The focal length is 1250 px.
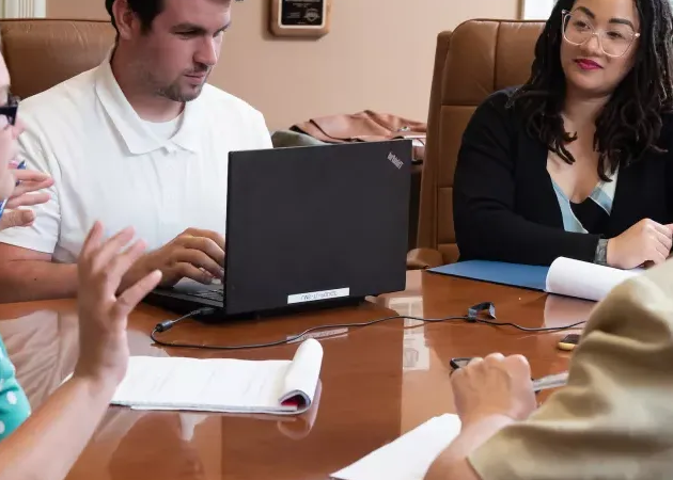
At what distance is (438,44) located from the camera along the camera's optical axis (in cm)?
308

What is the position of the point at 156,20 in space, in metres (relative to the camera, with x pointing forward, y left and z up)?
(2.33, 0.34, 0.41)

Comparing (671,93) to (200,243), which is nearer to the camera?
(200,243)

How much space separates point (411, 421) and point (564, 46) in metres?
1.31

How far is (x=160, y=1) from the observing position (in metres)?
2.33

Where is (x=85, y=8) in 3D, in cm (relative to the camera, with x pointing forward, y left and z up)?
(371, 74, 69)

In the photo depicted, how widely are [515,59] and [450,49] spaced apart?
16cm

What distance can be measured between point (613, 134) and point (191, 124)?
2.71 ft

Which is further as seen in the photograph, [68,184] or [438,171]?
[438,171]

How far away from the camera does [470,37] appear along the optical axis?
9.70 feet

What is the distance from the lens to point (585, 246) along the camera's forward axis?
2.26 m

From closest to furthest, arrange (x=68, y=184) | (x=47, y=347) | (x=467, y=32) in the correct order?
(x=47, y=347) < (x=68, y=184) < (x=467, y=32)

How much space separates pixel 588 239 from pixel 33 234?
993 millimetres

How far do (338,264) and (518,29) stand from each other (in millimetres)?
1253

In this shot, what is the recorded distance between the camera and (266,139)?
8.47 ft

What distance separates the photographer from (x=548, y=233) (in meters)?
2.31

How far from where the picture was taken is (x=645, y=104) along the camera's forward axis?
8.09ft

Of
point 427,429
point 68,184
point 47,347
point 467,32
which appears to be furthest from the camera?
point 467,32

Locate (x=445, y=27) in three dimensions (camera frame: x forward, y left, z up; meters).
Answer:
(4.32, -0.38, 0.73)

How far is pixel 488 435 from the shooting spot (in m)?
1.13

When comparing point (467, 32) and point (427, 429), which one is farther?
point (467, 32)

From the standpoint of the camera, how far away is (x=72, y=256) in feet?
7.58

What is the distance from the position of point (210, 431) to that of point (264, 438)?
0.06m
